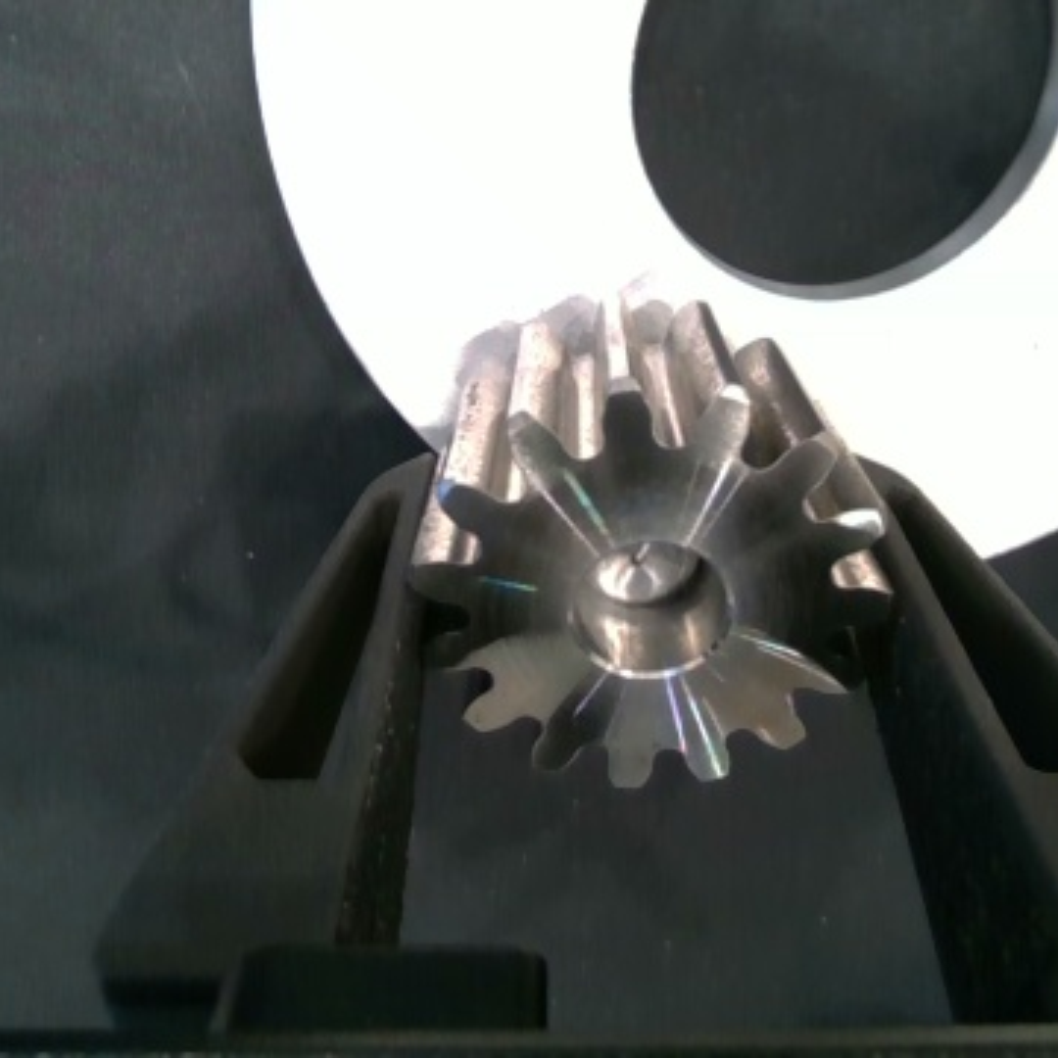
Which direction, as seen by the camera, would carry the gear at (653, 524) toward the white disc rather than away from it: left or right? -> right
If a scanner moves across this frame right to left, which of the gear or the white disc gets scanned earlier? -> the white disc
